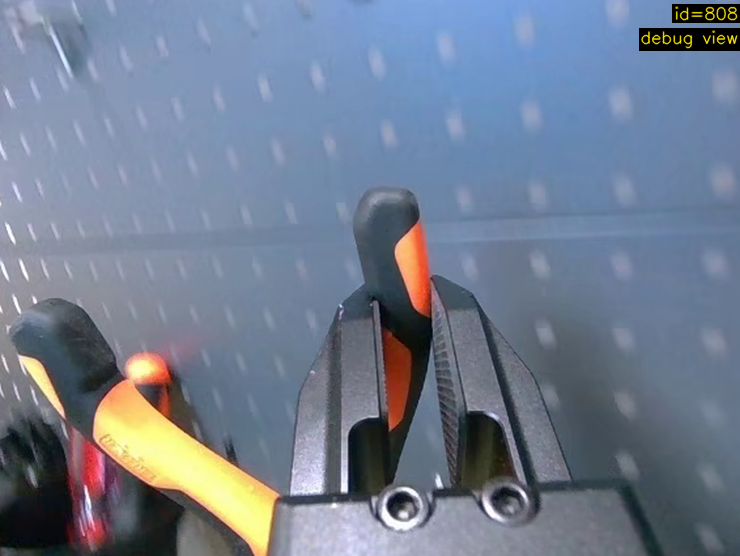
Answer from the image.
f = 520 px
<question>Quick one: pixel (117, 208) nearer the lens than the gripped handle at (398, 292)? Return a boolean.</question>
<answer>false</answer>
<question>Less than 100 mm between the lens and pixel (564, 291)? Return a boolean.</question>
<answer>false</answer>
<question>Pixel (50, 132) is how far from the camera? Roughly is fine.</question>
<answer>approximately 281 mm</answer>
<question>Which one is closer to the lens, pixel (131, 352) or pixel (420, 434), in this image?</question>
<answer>pixel (420, 434)</answer>
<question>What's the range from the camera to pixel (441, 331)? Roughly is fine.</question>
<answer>approximately 102 mm</answer>
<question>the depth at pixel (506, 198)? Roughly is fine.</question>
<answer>approximately 176 mm</answer>
